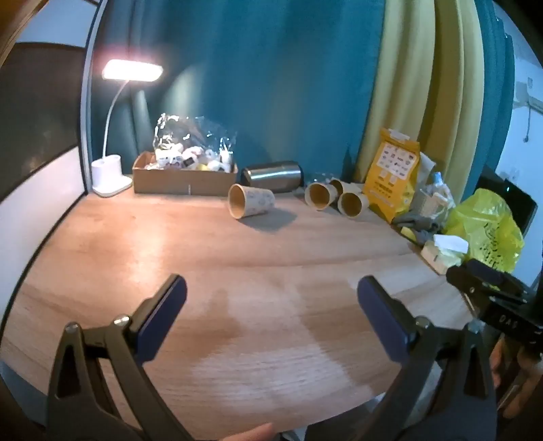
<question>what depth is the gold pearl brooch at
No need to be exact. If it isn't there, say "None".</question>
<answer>None</answer>
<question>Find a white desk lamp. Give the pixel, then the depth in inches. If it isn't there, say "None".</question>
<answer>(112, 173), 16 inches</answer>
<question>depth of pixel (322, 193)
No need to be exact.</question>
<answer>approximately 22 inches</answer>
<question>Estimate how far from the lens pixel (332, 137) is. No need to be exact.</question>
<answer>approximately 24 inches</answer>
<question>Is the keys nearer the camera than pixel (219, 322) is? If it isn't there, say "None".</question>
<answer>None</answer>
